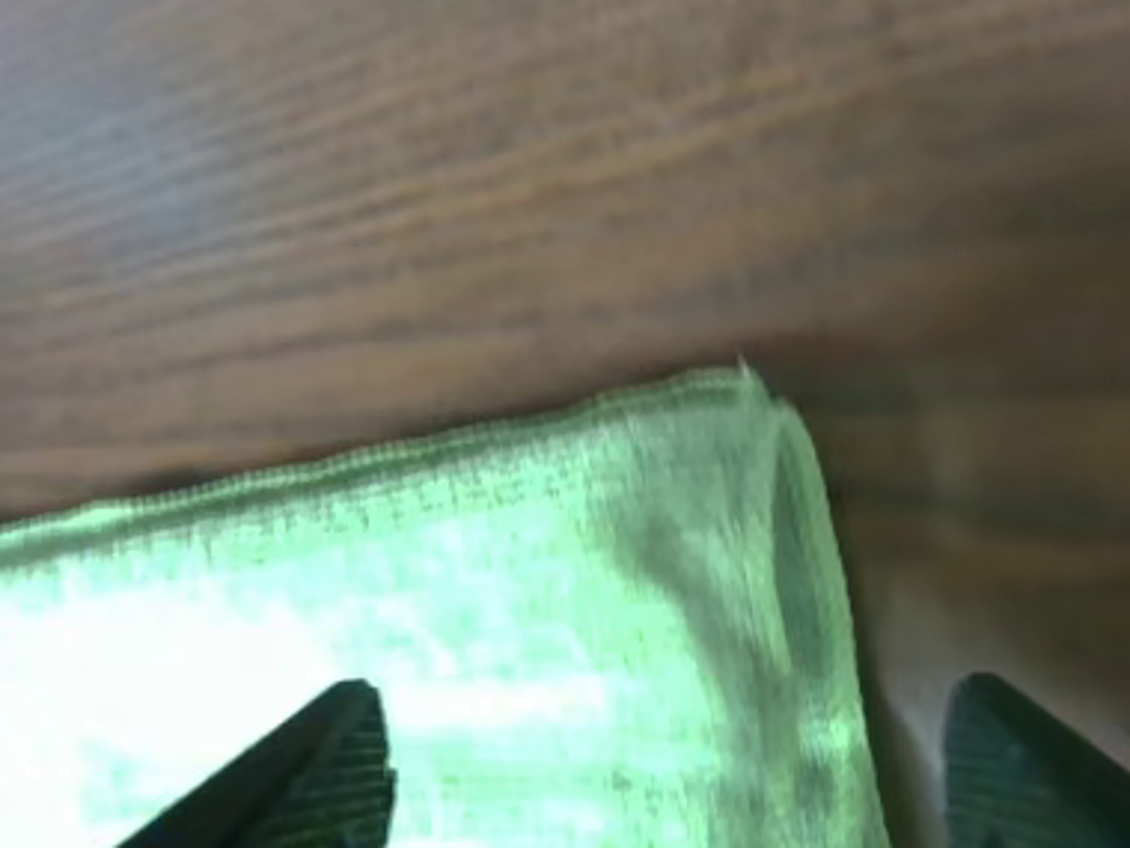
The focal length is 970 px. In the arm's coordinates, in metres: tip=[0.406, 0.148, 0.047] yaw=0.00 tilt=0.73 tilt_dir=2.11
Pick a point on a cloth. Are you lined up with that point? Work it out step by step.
Cloth: pixel (560, 569)
Going straight down, the gripper lands at: (811, 691)
Gap right in the picture ≈ -0.044 m
Gap up in the picture ≈ 0.018 m
Picture right, in the arm's axes = (cos(yaw), sin(yaw)) = (cos(0.00), sin(0.00)) = (1.000, 0.000)
Picture up, in the arm's axes = (-sin(yaw), cos(yaw)) = (0.000, 1.000)
Move = gap right * picture right + gap up * picture up = -0.044 * (1.000, 0.000) + 0.018 * (0.000, 1.000) = (-0.044, 0.018) m
Target = tip + move = (0.406, 0.148) + (-0.044, 0.018) = (0.362, 0.166) m
Distance to move = sqrt((-0.044)^2 + 0.018^2) = 0.048 m
Lined up (within 0.02 m)? 0.048 >= 0.02, so no
